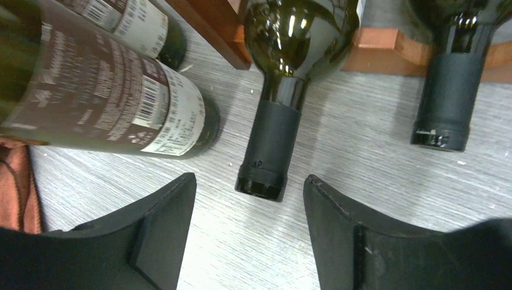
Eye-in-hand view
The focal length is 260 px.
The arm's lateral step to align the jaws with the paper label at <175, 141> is 54 millimeters to the left.
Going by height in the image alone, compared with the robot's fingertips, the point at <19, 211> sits lower.
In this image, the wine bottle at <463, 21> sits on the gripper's right.
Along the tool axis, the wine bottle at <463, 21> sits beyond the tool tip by 71 millimeters.
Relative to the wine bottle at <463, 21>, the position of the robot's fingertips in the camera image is lower.
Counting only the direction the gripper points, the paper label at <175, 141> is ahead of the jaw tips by 46 millimeters.
